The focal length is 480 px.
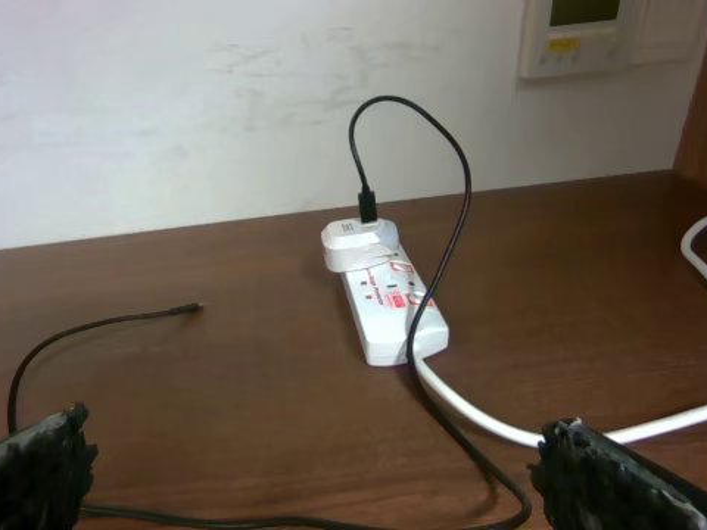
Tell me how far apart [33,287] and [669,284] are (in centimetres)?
62.9

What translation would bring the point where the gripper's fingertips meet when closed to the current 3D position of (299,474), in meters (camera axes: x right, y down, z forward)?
(-0.025, 0.091, 0.190)

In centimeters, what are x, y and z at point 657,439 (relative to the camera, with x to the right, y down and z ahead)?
(18.2, 10.5, 30.0)

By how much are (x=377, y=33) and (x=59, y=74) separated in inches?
14.03

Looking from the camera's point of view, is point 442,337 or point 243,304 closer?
point 442,337

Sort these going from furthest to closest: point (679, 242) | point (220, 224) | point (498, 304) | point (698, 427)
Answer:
point (220, 224), point (679, 242), point (498, 304), point (698, 427)

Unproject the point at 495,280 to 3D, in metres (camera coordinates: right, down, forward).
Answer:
(0.134, 0.015, 0.466)

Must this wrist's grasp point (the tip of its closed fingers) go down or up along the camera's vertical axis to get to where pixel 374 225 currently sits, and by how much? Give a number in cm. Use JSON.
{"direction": "up", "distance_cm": 7.1}

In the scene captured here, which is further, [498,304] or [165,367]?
[498,304]

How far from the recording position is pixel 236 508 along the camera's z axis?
0.266 m

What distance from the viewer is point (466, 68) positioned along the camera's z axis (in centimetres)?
58.2

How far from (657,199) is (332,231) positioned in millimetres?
430

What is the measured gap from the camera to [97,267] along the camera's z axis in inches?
20.58

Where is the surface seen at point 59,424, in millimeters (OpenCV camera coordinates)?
(-53, 29, 81)

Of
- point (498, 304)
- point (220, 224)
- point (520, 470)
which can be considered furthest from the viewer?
point (220, 224)

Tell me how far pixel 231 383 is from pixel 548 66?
513 millimetres

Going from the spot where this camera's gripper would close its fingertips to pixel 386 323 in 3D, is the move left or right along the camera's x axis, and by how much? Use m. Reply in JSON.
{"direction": "right", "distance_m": 0.032}

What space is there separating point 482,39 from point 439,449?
47.5cm

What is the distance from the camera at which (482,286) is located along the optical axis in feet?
1.497

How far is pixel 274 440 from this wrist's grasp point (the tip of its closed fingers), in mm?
231

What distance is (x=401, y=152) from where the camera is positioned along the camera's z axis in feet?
2.028

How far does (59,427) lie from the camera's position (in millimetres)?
81

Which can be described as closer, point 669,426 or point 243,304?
point 669,426

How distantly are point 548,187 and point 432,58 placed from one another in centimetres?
23.7

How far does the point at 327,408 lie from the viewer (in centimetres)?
33.0

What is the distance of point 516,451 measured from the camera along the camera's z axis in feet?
0.967

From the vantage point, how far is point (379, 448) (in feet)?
0.987
